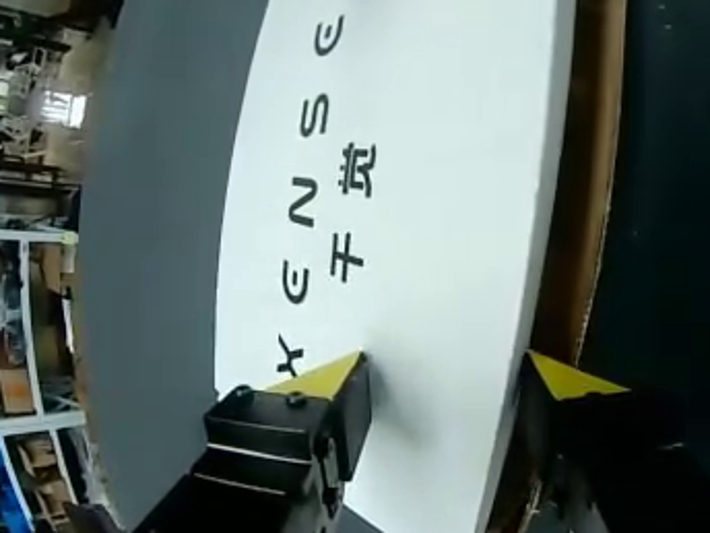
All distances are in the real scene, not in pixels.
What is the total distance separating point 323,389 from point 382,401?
0.03 metres

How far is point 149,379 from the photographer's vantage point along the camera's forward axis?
0.38m

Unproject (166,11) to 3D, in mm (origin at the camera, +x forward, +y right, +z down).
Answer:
(373, -215, -253)

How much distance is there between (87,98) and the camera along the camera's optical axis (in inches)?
127.66

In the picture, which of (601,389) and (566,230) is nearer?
(601,389)

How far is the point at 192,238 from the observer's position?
0.990 ft

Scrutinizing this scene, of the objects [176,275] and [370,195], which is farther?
[176,275]

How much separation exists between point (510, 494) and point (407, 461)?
0.04m

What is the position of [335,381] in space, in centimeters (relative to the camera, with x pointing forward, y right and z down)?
(10.6, -0.6, 2.8)

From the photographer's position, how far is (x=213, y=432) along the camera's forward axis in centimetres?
8.4

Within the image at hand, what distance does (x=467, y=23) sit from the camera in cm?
9.6

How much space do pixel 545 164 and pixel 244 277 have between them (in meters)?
0.13

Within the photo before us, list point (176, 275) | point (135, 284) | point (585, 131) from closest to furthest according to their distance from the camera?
1. point (585, 131)
2. point (176, 275)
3. point (135, 284)

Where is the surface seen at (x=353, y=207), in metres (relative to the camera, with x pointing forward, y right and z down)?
(0.129, 0.000, -0.017)

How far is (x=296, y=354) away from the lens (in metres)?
0.15

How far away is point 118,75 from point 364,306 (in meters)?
0.52

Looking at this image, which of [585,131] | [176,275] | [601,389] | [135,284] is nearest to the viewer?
[601,389]

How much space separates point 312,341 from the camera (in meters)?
0.15

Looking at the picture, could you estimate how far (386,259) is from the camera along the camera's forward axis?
4.73 inches

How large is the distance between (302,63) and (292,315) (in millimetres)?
91

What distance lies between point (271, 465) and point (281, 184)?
0.10 metres

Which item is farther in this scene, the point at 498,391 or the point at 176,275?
the point at 176,275

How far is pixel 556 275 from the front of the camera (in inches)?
4.56
